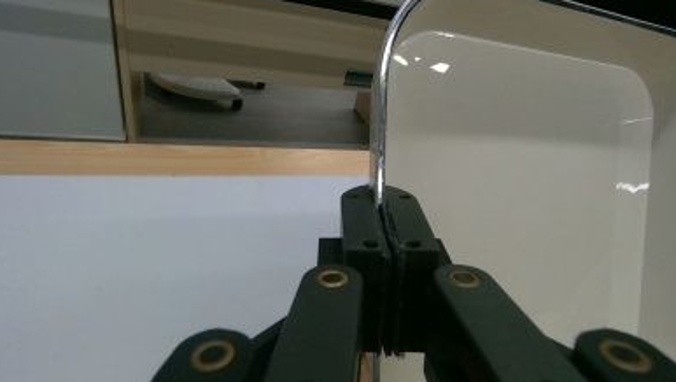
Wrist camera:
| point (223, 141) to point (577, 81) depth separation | 140.4cm |
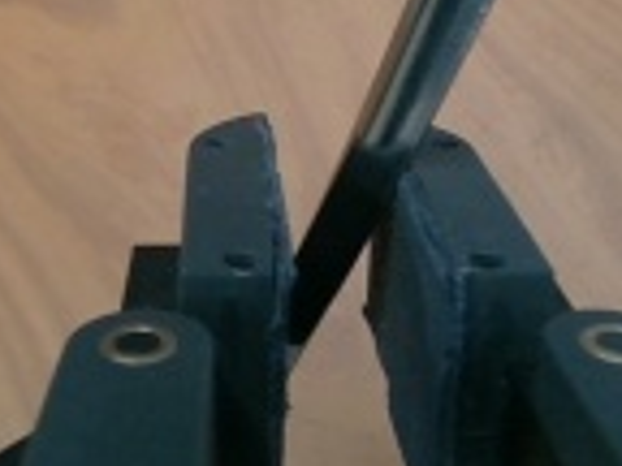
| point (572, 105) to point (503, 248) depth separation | 9.1cm |
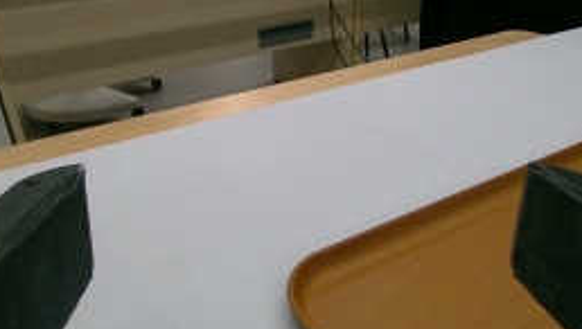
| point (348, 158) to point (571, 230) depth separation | 29.3cm |
